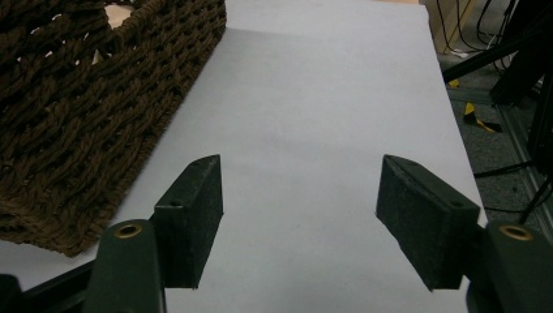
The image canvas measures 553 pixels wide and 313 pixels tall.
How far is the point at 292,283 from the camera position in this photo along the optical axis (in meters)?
0.144

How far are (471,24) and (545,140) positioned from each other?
71.2 cm

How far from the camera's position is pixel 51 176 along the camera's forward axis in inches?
5.01

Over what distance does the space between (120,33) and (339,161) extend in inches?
6.08

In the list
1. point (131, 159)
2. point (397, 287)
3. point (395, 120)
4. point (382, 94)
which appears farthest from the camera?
point (382, 94)

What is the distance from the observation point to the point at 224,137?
210mm

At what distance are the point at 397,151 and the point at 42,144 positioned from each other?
0.203 meters

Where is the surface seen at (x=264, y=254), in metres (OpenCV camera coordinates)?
(-0.006, 0.053, 0.153)

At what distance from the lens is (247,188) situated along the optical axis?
18.1 cm

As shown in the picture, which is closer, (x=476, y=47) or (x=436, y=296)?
(x=436, y=296)

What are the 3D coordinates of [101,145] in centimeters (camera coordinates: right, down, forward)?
(-9.6, -0.6, 15.4)

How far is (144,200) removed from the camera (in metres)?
0.176

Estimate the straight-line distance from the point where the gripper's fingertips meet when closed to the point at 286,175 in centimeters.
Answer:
7.5

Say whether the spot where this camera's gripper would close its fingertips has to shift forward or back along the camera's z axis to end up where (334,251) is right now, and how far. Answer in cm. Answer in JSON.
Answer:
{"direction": "forward", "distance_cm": 4.2}

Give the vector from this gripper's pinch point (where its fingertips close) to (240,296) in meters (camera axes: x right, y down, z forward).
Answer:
(-0.026, 0.063, 0.027)

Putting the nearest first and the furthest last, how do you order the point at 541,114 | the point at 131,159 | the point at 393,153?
the point at 131,159 → the point at 393,153 → the point at 541,114

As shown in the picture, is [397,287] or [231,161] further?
[231,161]

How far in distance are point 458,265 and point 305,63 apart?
232mm

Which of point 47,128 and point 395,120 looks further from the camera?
point 395,120

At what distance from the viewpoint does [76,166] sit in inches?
5.48

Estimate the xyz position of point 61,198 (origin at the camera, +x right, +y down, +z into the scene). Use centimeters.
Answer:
(-10.1, 2.0, 13.3)

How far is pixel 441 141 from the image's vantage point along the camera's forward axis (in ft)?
0.676

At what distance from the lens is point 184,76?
23.4 centimetres

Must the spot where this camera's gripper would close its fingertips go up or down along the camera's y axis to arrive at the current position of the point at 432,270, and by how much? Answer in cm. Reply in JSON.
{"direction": "down", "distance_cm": 2.5}

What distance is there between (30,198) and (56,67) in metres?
0.058

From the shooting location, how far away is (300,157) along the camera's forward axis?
197mm

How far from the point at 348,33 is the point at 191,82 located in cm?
18.2
